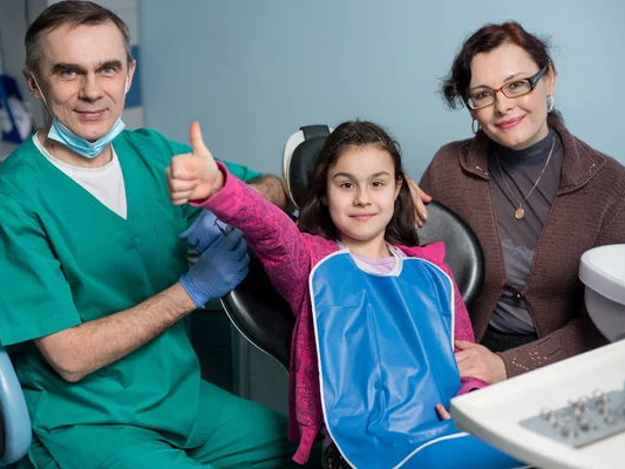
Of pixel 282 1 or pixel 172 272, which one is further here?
pixel 282 1

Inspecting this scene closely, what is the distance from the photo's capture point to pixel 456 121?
237cm

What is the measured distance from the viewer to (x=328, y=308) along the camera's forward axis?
4.75 feet

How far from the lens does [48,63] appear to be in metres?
1.55

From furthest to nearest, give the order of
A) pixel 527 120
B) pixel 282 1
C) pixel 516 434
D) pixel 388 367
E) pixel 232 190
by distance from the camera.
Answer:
pixel 282 1 → pixel 527 120 → pixel 388 367 → pixel 232 190 → pixel 516 434

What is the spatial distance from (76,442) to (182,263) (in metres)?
0.45

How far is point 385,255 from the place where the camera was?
1.62m

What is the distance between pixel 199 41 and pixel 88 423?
1695mm

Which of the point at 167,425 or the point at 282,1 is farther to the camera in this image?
the point at 282,1

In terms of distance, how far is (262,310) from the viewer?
154 cm

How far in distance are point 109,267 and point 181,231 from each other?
0.21m

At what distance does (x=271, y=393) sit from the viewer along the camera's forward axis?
89.9 inches

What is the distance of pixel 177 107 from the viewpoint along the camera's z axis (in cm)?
303

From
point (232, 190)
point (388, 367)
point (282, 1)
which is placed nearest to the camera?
point (232, 190)

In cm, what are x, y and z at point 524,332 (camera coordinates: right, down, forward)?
(48, 22, 183)

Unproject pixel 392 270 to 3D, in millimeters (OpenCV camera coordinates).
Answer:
(153, 69, 1543)

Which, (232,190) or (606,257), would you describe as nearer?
(232,190)

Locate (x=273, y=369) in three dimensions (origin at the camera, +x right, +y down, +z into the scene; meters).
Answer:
(-0.11, 0.38, 2.27)

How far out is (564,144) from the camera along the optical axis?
179 centimetres

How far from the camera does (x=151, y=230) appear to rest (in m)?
1.70

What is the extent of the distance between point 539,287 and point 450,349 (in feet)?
1.24

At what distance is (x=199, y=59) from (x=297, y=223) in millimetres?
1472

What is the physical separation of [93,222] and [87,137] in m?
0.17
